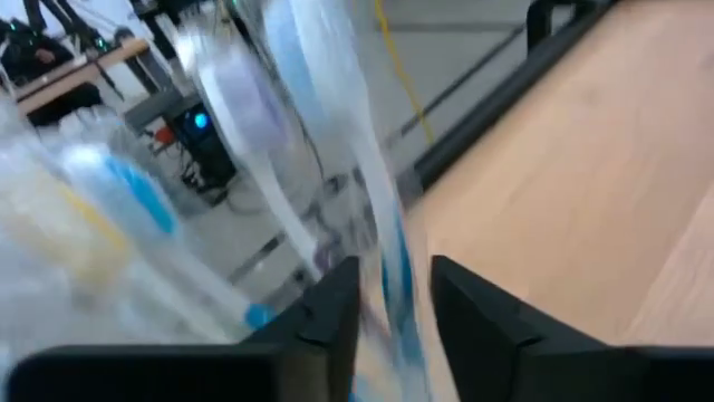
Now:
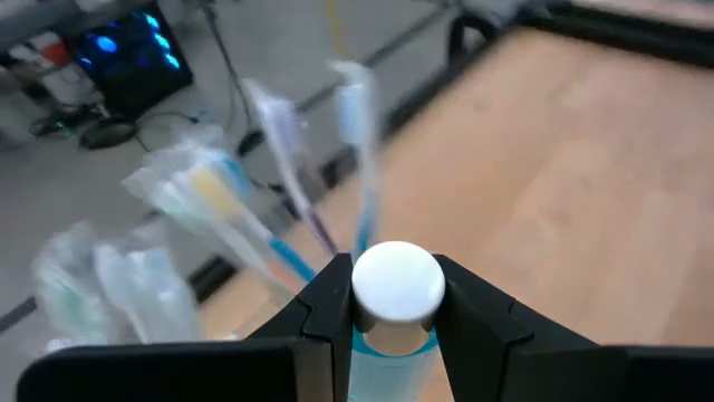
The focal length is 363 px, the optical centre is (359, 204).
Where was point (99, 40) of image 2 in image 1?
[195, 118]
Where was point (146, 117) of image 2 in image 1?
[234, 181]
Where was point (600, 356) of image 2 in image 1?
on the gripper
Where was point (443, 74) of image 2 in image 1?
[527, 67]
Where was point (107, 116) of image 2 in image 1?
[202, 183]
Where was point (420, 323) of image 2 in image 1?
moved
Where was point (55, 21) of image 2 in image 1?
[163, 108]
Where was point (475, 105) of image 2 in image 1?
[584, 94]
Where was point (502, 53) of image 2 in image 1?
[609, 28]
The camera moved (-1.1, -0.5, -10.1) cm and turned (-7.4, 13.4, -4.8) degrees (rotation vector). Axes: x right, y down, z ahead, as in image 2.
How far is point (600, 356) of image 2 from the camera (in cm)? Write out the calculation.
Same point in image 1: it moves with the camera, so can't triangulate
Depth by eye: about 3.9 cm
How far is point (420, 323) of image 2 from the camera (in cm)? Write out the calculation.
Same point in image 1: it moved, so can't triangulate
Depth by eye: about 8.1 cm
